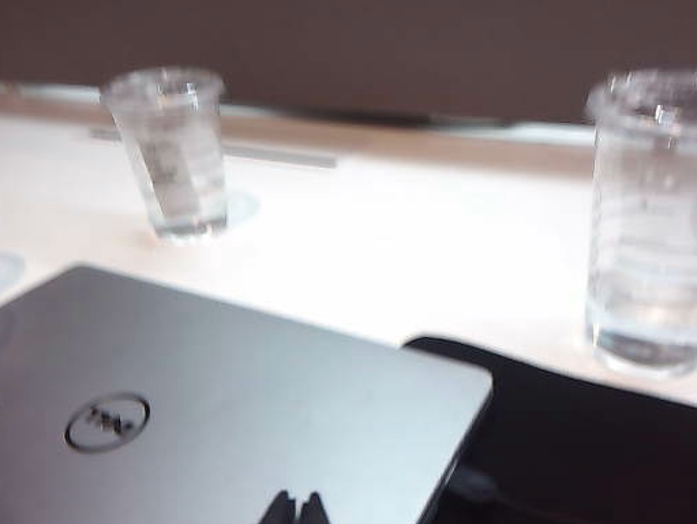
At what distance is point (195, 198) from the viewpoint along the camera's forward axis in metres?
0.52

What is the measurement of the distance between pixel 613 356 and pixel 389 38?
47.2cm

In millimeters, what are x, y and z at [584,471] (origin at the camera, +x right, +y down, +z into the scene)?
(109, 97, 283)

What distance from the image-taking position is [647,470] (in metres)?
0.28

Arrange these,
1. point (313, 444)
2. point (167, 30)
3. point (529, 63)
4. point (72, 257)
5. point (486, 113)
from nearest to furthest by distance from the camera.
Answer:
point (313, 444)
point (72, 257)
point (529, 63)
point (486, 113)
point (167, 30)

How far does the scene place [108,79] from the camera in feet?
3.00

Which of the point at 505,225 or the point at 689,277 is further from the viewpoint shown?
the point at 505,225

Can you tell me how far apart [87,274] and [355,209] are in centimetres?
23.9

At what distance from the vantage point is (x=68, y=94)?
1007mm

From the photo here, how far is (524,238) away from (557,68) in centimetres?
23.5

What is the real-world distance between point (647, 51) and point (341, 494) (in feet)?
1.77

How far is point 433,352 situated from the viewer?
14.52 inches

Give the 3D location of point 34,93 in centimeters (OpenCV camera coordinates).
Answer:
(-52.0, -27.9, 105.1)

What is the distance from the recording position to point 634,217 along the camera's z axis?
31.0cm

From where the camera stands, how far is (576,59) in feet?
2.07

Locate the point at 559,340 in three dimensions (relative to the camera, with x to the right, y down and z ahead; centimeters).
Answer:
(13.1, 4.9, 38.3)

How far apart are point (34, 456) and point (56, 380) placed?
0.189ft

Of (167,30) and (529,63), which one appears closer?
(529,63)

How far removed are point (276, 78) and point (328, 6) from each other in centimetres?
12.1

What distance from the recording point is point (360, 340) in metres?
0.35

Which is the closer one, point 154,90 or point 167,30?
point 154,90

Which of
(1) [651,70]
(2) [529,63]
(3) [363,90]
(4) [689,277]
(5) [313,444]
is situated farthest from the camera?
(3) [363,90]

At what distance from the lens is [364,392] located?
314 millimetres
